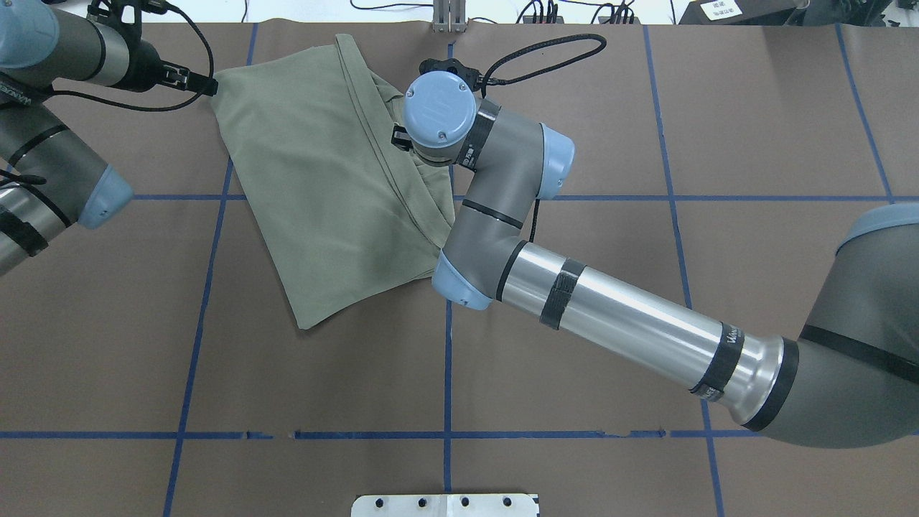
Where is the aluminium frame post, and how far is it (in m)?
(449, 15), 0.990 m
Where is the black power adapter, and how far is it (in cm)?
(697, 11), 111.5 cm
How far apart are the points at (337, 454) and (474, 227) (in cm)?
42.7
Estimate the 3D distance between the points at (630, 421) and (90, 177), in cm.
80.1
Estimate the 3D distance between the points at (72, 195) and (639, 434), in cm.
82.1
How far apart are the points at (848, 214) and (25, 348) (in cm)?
139.7
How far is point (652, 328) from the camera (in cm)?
49.4
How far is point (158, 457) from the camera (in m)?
0.739
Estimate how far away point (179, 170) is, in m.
0.913
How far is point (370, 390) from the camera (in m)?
0.780
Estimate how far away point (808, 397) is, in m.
0.442
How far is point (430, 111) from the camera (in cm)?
51.6
